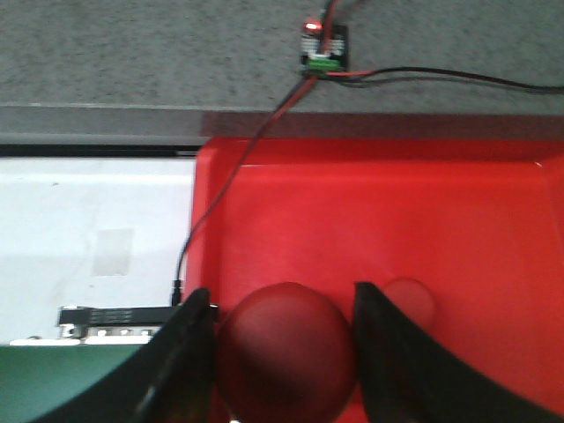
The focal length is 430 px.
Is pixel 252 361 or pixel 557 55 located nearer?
pixel 252 361

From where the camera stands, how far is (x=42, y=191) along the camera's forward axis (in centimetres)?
39.4

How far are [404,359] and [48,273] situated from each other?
36.0 cm

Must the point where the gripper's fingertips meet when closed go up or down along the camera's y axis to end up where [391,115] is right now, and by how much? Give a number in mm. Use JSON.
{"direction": "up", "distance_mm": 93}

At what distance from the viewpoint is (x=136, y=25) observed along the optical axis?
1.117ft

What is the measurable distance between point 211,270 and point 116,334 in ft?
0.286

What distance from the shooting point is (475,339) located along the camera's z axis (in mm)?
336

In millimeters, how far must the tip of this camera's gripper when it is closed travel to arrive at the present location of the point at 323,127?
232

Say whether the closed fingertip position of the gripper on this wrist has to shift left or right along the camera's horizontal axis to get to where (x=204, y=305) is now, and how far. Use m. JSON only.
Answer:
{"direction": "left", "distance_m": 0.020}

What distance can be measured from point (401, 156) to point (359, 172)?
0.039 meters

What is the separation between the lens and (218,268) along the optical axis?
14.12 inches

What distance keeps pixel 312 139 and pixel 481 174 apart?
0.157m

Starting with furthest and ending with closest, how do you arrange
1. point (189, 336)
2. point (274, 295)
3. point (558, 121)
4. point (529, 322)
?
point (529, 322) → point (558, 121) → point (274, 295) → point (189, 336)

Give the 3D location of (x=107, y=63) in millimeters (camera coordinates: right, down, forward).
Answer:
(-128, -104, 327)

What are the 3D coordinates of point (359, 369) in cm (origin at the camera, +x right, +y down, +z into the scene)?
(2.0, 4.1, 10.6)

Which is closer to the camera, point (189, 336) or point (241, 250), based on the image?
point (189, 336)

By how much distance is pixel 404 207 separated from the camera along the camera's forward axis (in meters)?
0.379

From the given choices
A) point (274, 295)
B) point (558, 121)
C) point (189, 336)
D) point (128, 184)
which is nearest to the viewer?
point (189, 336)

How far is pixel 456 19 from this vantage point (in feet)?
1.108

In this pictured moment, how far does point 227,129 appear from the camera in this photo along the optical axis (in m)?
0.337

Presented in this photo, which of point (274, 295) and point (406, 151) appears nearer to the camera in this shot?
point (274, 295)

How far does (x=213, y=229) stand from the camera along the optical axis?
35.8 cm

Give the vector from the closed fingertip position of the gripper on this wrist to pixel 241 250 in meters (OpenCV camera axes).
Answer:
(-0.035, 0.010, 0.251)

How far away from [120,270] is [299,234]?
0.501 feet

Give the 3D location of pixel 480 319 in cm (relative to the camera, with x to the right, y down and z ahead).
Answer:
(15.7, 9.2, 34.1)

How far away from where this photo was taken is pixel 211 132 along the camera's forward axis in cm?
34.1

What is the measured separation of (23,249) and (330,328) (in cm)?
35.4
